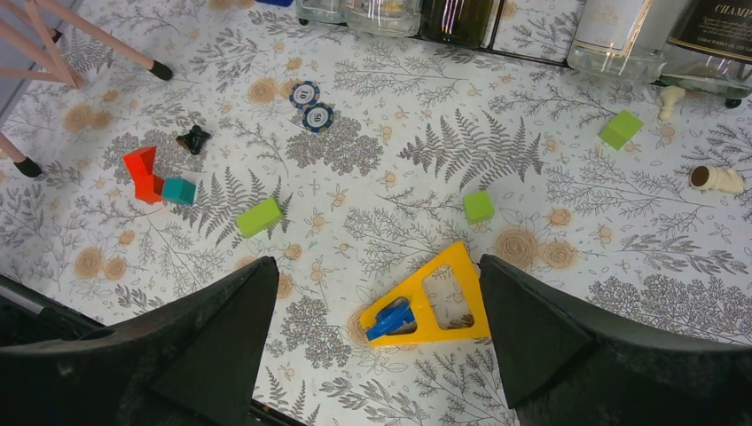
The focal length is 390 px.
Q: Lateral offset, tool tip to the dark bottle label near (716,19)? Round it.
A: 29 cm to the right.
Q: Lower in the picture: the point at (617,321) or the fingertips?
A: The point at (617,321).
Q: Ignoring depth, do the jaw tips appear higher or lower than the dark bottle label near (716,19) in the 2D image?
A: Lower.
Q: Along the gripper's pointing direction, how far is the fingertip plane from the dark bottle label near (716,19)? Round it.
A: Approx. 26 cm.
